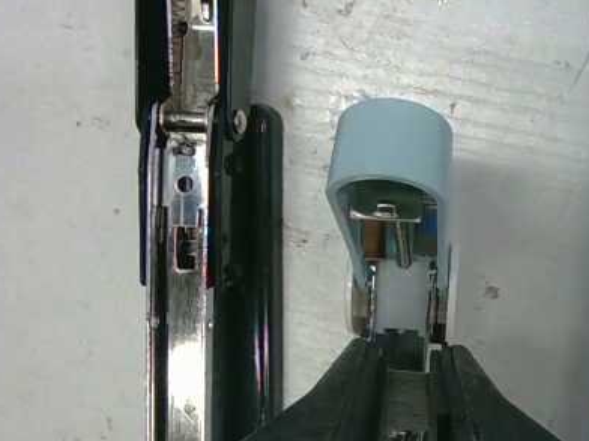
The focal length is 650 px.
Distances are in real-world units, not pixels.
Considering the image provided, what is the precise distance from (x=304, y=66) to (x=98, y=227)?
76 millimetres

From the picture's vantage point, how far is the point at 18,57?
20.6 cm

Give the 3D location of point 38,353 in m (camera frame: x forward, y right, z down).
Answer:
(0.212, -0.076, 0.041)

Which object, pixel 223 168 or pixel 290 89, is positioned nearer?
pixel 223 168

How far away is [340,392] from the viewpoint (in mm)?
107

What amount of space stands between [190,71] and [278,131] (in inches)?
1.15

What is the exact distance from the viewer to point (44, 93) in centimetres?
20.5

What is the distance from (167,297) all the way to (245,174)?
37 millimetres

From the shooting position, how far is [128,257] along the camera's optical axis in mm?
202

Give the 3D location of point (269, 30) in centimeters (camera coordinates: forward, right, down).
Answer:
(18.6, -0.6, -5.1)

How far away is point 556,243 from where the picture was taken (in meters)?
0.169

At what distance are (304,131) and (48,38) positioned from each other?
77 millimetres

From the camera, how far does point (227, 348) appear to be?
6.89 inches

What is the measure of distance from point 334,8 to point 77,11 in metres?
0.073

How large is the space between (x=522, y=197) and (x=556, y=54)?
3.8 cm

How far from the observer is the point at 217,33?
6.50 inches

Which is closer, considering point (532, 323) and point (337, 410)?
point (337, 410)

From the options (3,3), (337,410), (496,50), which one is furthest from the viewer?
(3,3)

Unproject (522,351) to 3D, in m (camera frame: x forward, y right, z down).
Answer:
(0.173, 0.064, 0.037)

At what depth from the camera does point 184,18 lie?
0.546ft

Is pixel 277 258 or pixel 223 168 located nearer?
pixel 223 168

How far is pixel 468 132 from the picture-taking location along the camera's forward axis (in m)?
0.174

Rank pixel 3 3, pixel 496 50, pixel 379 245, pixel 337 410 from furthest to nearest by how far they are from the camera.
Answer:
pixel 3 3 > pixel 496 50 > pixel 379 245 > pixel 337 410
